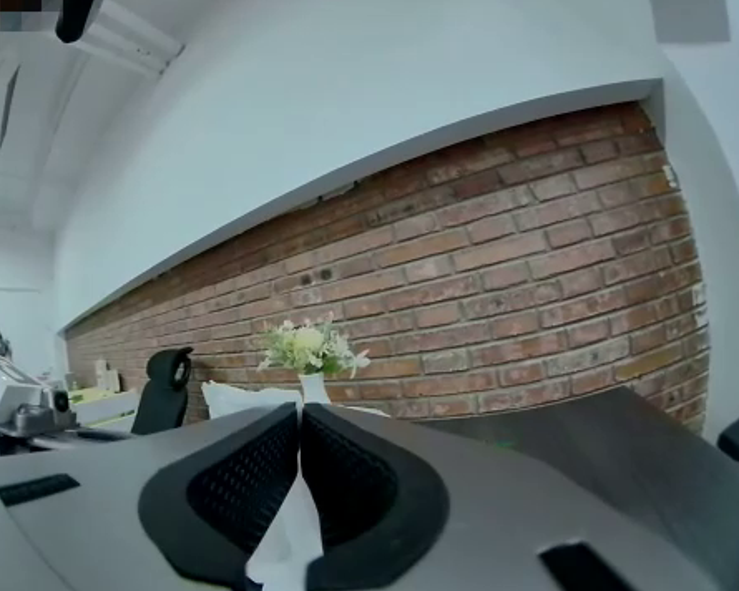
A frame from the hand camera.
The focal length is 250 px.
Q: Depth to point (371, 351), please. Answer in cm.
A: around 70 cm
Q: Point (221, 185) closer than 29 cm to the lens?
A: no
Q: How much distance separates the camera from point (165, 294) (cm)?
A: around 98 cm
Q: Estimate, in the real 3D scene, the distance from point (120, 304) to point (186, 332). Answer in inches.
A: around 34 in
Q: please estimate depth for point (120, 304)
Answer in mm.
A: around 1160 mm
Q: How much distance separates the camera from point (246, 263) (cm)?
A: around 82 cm
